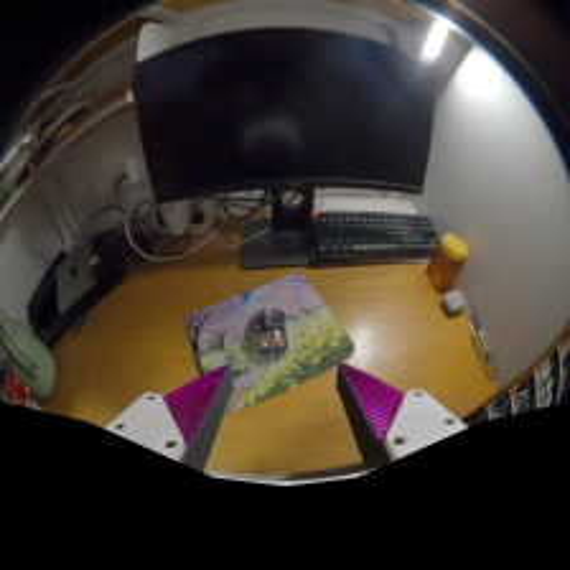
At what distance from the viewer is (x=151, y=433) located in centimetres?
6.4

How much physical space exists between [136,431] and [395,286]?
1.682ft

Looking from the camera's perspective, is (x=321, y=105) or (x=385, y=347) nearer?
(x=321, y=105)

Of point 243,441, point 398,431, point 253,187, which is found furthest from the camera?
point 253,187

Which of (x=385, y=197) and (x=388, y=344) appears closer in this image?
(x=388, y=344)

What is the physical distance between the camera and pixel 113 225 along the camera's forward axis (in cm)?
63.8

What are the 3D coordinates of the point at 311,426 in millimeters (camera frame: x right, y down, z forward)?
(40, 216, 287)

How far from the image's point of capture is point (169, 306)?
1.441 ft

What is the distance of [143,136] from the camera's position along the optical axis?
0.27m

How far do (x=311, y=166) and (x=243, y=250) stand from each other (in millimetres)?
266

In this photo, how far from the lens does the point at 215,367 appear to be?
352 millimetres

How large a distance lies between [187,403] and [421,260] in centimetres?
59.0

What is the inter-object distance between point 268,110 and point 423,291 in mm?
492

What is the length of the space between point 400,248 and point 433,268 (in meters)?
0.10

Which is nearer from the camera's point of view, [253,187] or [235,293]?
[253,187]

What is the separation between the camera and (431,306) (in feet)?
1.38

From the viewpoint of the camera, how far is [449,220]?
1.465 ft

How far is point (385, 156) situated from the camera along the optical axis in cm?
34.1

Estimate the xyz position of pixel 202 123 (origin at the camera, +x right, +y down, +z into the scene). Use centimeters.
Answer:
(-13.9, -26.8, 27.8)

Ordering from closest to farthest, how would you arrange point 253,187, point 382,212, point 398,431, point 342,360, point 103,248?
point 398,431
point 342,360
point 253,187
point 382,212
point 103,248

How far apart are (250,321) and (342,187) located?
0.31 m

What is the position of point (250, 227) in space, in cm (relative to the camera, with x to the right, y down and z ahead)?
(-9.6, -15.7, 60.0)

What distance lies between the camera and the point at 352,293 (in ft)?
1.49
